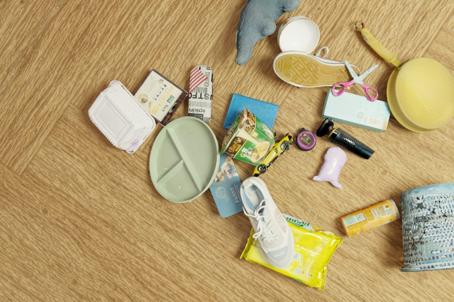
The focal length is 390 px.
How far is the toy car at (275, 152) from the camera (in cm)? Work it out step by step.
Opposite edges: (252, 175), (292, 137)
Actual size across the view ≈ 14.9 cm
Size in the image = √((292 - 252)² + (175 - 137)²) = 55 px
Depth = focal length × actual size / size in the image = 390 × 14.9 / 55 = 105.7 cm
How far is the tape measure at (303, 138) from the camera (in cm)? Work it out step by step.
Opposite edges: (297, 134), (314, 146)
Actual size across the view ≈ 5.7 cm
Size in the image = √((314 - 297)² + (146 - 134)²) = 21 px
Depth = focal length × actual size / size in the image = 390 × 5.7 / 21 = 105.9 cm
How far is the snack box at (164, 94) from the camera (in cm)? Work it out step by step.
Opposite edges: (141, 84), (176, 110)
Actual size across the view ≈ 11.9 cm
Size in the image = √((176 - 141)² + (110 - 84)²) = 44 px
Depth = focal length × actual size / size in the image = 390 × 11.9 / 44 = 105.5 cm
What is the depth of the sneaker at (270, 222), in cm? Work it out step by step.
Opposite edges: (242, 182), (290, 264)
Actual size across the view ≈ 23.4 cm
Size in the image = √((290 - 242)² + (264 - 182)²) = 95 px
Depth = focal length × actual size / size in the image = 390 × 23.4 / 95 = 96.1 cm
